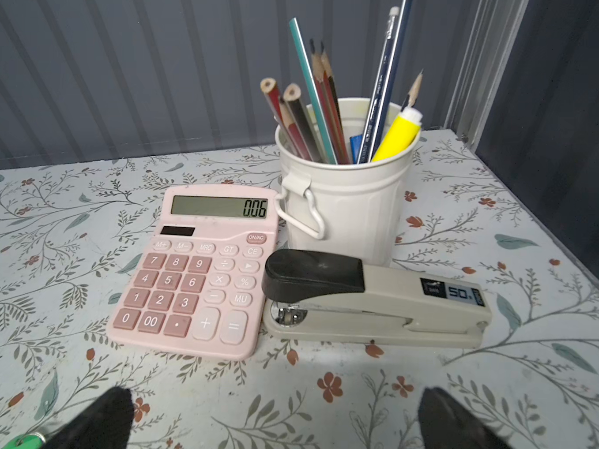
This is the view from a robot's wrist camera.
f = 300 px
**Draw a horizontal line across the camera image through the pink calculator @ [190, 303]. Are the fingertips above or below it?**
below

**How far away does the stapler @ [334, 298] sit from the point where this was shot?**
191 mm

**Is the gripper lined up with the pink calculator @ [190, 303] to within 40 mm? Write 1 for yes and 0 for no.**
0

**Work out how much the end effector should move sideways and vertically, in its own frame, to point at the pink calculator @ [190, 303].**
64 mm left and 61 mm down

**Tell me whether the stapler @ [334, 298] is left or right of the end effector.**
right

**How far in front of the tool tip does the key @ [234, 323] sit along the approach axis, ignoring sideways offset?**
103 mm

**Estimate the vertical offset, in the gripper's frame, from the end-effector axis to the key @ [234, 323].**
64 mm down

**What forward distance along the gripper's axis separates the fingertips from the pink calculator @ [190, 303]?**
121 mm

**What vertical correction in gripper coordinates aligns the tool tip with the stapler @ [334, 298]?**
33 mm down

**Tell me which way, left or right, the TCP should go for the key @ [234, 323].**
left

